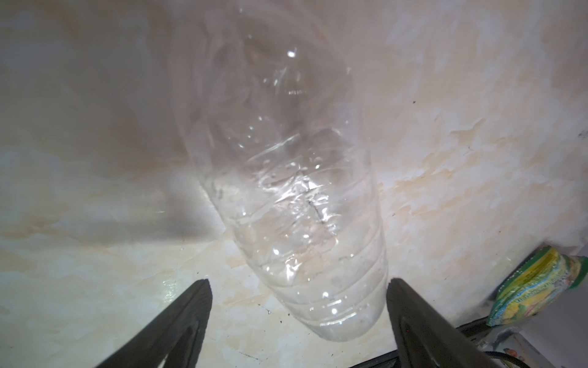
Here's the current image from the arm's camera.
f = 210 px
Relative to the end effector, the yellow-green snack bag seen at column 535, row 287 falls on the right.
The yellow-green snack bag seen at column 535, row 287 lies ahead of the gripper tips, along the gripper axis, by 12 centimeters.
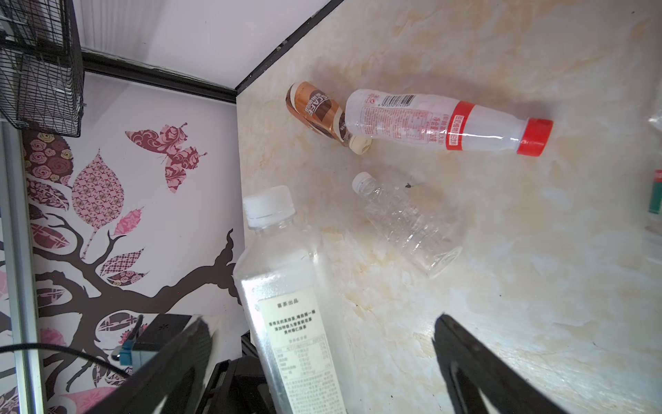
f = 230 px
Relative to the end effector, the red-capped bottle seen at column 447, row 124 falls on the right.
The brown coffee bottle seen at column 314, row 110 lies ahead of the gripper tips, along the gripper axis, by 31 centimeters.
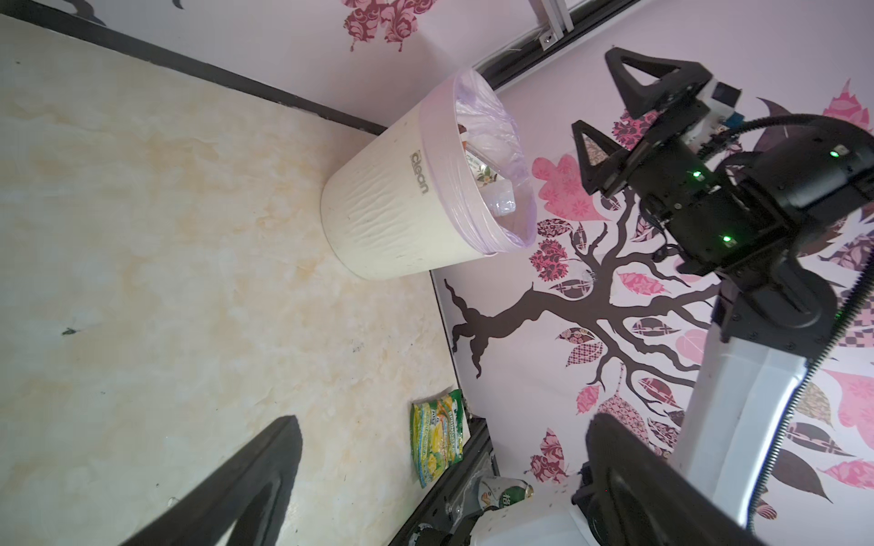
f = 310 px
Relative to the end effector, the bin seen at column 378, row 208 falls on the left.
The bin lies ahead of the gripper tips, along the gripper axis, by 37 centimeters.
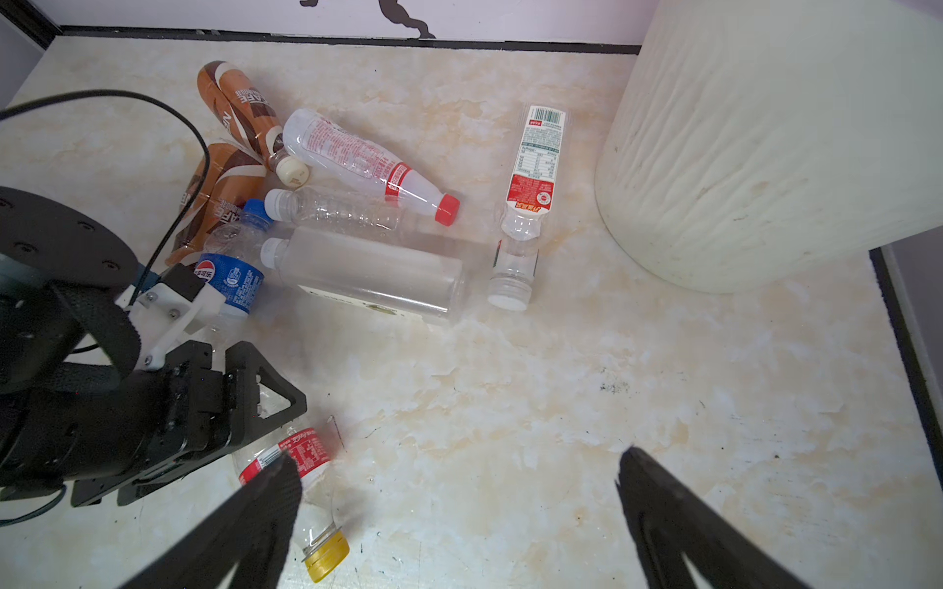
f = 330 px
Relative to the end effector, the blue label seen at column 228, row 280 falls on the left.
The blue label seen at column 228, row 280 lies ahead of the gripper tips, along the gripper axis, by 22 centimeters.
